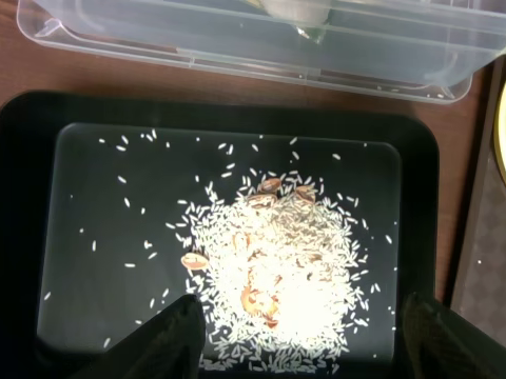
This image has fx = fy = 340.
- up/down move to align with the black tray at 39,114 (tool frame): 2 cm up
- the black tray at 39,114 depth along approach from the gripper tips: 14 cm
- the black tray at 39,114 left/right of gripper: left
